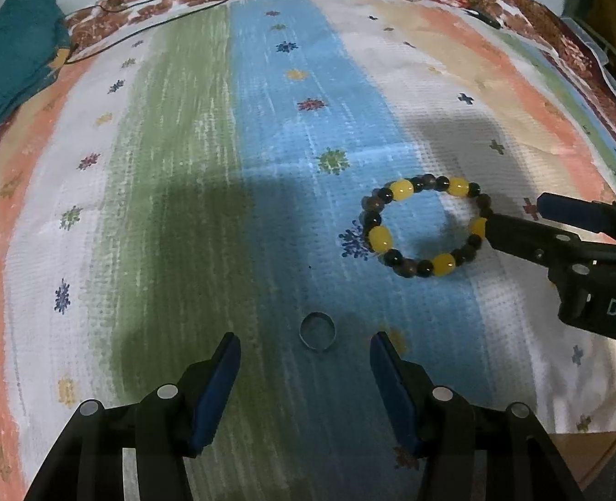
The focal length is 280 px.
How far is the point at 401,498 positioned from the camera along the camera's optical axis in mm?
96

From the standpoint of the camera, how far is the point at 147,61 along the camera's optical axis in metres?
0.235

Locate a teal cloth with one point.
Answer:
(1, 76)

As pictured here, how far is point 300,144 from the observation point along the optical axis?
0.585 ft

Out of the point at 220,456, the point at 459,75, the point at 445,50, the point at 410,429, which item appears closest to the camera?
the point at 410,429

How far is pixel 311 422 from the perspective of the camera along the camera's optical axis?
11.3 centimetres

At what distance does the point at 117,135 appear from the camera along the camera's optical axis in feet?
0.604

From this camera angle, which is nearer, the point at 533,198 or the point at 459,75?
the point at 533,198

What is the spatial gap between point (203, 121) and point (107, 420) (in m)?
0.200

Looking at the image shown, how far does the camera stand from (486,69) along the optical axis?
0.254 m

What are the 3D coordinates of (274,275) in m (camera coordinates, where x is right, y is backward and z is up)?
(-0.017, -0.143, -0.013)

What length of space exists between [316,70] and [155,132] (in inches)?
5.80

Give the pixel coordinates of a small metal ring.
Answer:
[317, 331]

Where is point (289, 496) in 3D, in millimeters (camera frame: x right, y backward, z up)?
(-8, -94, -114)

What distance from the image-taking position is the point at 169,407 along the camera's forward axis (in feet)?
0.211

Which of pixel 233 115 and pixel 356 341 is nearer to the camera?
pixel 356 341

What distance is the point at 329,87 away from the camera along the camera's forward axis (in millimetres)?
206

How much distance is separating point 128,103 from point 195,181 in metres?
0.143

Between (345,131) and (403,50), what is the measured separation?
0.175 meters
